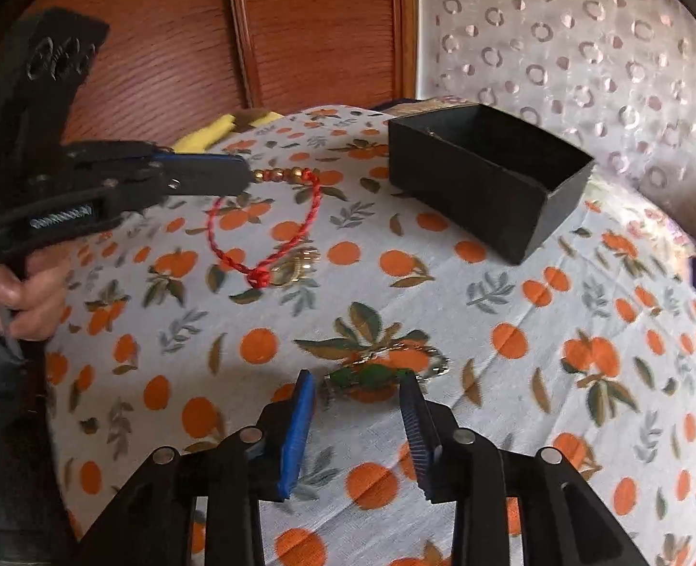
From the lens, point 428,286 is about 16 cm away.
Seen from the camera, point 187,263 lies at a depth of 19 cm.
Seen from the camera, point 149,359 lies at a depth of 14 cm.
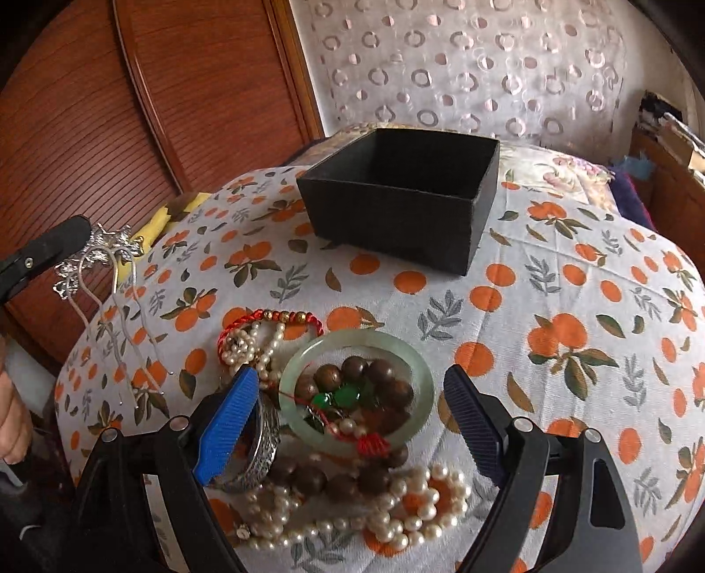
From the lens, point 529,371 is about 12 cm away.
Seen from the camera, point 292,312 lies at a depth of 17 cm.
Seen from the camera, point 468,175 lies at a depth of 21 cm.
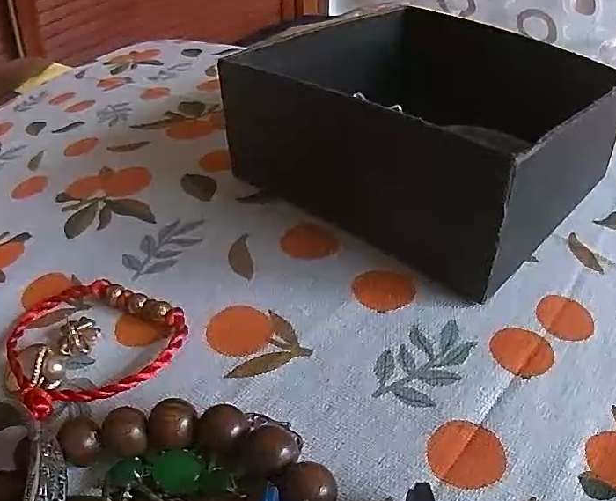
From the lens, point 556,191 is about 18 cm away.
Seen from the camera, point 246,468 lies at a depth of 12 cm.
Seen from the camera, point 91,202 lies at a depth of 24 cm.
